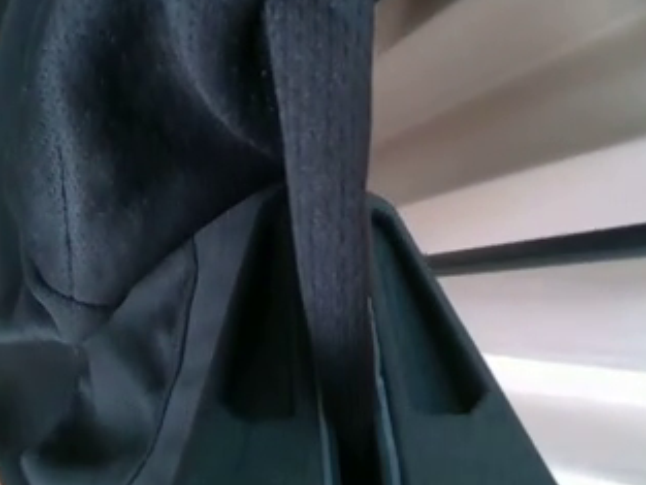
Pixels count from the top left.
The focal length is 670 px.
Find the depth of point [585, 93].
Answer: 0.669 metres
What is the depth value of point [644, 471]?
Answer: 0.793 metres
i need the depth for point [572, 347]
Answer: 0.829 metres
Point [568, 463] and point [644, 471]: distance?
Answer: 0.120 metres
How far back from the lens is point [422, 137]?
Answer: 0.890 metres
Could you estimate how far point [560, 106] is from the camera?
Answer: 0.699 metres
